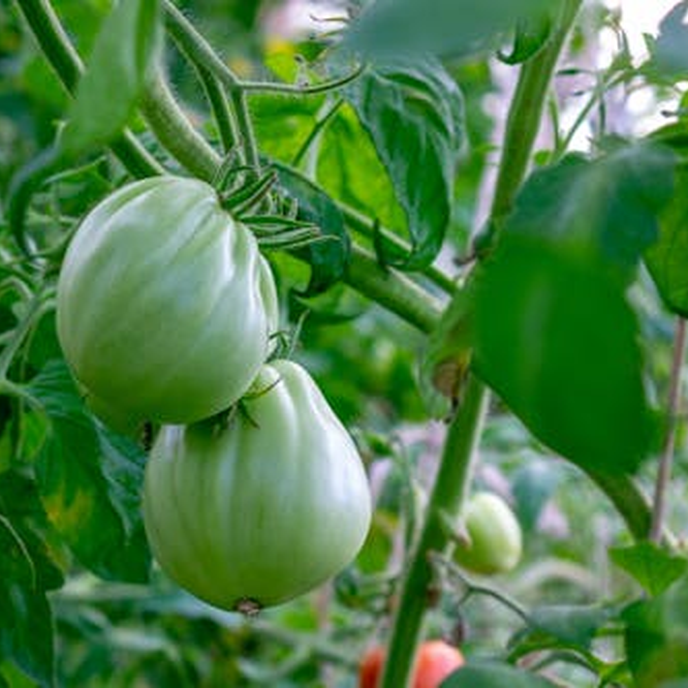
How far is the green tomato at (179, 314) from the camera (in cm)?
56.8
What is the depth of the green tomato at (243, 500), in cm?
62.3
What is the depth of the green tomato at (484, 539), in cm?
115.5
